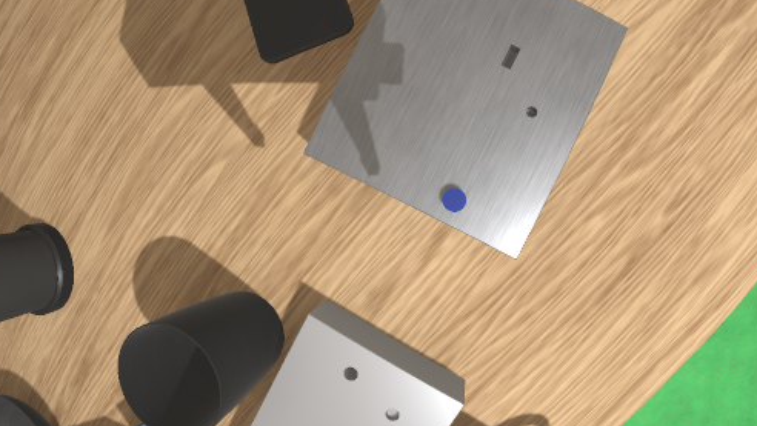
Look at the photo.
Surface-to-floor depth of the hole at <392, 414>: 0.6 cm
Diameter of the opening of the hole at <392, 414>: 1.0 cm
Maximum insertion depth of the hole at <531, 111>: 1.1 cm
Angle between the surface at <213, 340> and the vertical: 0°
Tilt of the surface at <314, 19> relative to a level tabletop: 0°
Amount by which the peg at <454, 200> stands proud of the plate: 0.7 cm
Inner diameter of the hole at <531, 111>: 0.7 cm
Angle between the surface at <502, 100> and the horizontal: 0°
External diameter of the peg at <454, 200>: 1.5 cm
